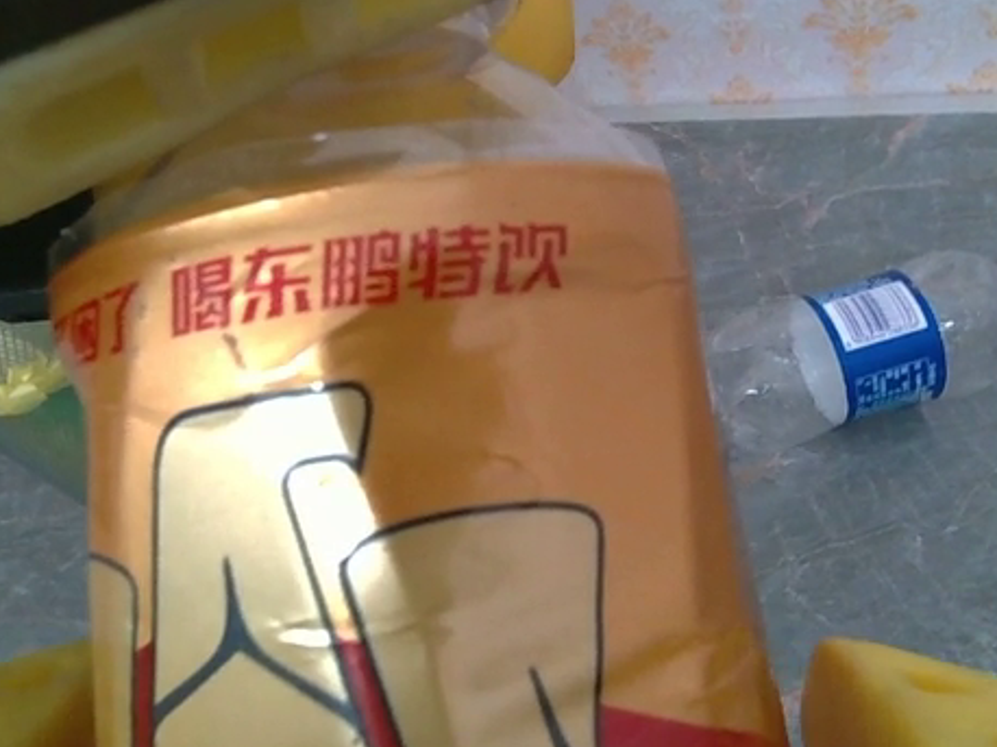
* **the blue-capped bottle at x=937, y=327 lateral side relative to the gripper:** Right
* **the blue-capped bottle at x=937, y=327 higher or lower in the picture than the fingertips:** Higher
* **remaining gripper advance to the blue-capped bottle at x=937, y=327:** 23.7 cm
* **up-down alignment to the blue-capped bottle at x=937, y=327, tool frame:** 6.3 cm down
